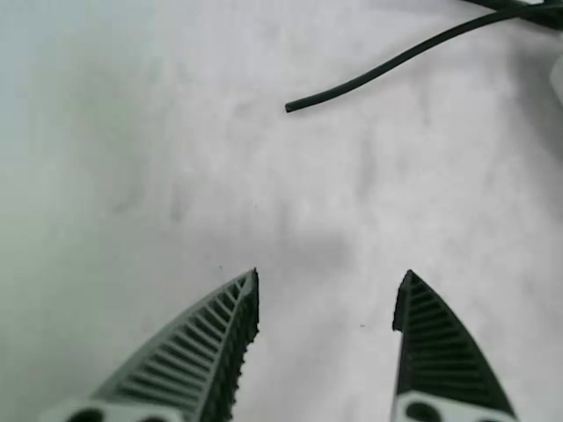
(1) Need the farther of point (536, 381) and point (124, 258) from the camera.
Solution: point (124, 258)
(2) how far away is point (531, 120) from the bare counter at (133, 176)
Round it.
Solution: approx. 0.16 m
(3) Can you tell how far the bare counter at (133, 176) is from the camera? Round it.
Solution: approx. 0.17 m
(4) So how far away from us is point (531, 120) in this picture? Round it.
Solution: approx. 0.15 m
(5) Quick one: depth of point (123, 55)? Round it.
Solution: approx. 0.18 m
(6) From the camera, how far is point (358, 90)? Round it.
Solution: approx. 0.16 m
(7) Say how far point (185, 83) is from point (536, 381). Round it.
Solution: approx. 0.18 m
